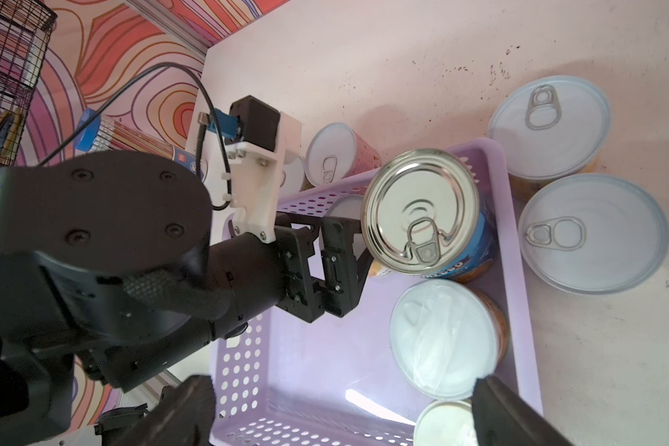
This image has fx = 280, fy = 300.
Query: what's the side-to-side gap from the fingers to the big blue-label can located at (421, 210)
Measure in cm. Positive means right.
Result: +5.1
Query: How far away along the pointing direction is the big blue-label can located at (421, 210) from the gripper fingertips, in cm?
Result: 12.8
